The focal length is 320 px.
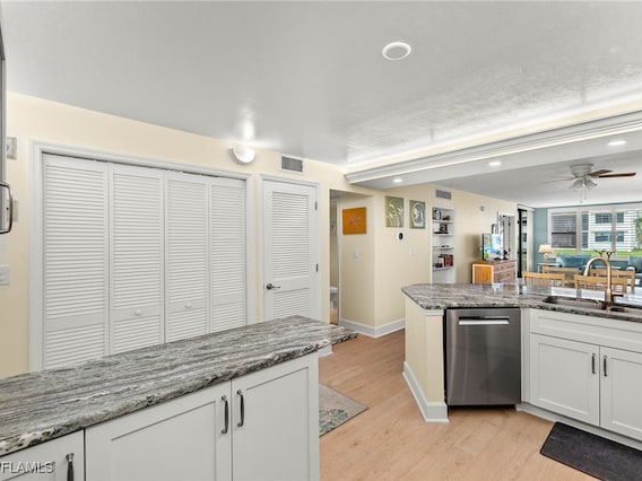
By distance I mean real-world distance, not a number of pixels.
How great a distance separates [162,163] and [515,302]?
10.4 feet

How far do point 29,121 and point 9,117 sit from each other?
0.32ft

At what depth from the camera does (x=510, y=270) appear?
7105 mm

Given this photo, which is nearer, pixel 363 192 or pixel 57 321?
pixel 57 321

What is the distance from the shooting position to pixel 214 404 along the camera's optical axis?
1182 mm

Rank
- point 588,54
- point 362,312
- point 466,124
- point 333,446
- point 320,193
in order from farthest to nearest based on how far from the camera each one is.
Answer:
point 362,312 > point 320,193 > point 466,124 > point 333,446 > point 588,54

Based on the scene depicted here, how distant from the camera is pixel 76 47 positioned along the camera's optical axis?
1.72 m

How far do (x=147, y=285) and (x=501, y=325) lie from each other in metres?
2.90

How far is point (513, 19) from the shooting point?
4.67 feet

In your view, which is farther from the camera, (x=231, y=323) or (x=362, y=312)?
(x=362, y=312)

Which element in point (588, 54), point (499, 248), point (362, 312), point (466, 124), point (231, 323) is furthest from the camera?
point (499, 248)

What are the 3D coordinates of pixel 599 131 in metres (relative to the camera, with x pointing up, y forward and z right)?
(0.82, 2.32, 2.10)

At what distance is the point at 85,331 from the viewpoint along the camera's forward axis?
2.51 metres

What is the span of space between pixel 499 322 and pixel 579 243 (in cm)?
877

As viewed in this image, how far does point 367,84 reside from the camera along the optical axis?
206 centimetres

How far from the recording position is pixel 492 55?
1.72m

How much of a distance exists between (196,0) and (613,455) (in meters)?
3.44

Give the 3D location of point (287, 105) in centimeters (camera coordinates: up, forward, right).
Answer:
(101, 243, -24)

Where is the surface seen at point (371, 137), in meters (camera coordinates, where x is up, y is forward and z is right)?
(1.01, 3.13, 0.50)

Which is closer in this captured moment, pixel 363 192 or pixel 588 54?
pixel 588 54

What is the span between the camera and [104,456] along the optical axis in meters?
0.95

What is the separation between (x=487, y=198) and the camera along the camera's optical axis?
23.9 ft

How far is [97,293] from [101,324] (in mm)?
247
